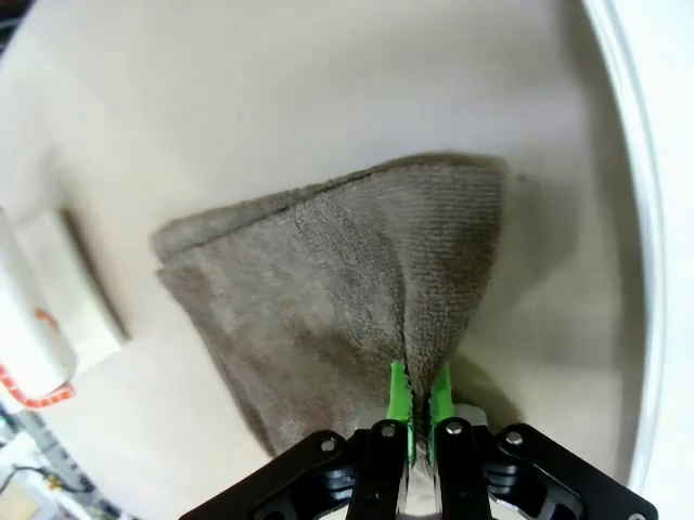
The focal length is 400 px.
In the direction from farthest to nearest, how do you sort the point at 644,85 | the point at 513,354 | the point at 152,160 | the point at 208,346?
the point at 208,346
the point at 152,160
the point at 513,354
the point at 644,85

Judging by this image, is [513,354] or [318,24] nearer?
[318,24]

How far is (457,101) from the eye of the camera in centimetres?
11.5

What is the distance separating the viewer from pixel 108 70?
15.6cm

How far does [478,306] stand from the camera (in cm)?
13.9

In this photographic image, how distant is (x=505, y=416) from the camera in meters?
0.158

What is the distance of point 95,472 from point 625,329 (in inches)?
26.33

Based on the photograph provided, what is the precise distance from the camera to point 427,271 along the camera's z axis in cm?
13.1

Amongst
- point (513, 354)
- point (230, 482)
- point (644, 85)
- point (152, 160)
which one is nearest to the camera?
point (644, 85)

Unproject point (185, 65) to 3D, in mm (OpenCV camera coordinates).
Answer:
(-65, -86, 142)

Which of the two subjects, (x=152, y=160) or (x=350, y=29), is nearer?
(x=350, y=29)

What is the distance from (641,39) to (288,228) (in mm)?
144

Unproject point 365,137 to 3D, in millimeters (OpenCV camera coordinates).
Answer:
(9, -46, 131)

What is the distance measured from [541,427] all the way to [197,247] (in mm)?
177

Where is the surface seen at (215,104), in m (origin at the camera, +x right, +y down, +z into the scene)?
(-0.051, -0.068, 0.145)

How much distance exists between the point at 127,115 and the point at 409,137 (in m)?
0.136

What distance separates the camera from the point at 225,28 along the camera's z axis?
5.09 inches

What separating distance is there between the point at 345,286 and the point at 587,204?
0.092m

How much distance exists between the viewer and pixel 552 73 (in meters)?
0.100

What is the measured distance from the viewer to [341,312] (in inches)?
6.08

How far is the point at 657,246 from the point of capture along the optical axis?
0.347 ft

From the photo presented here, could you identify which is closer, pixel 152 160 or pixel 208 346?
pixel 152 160
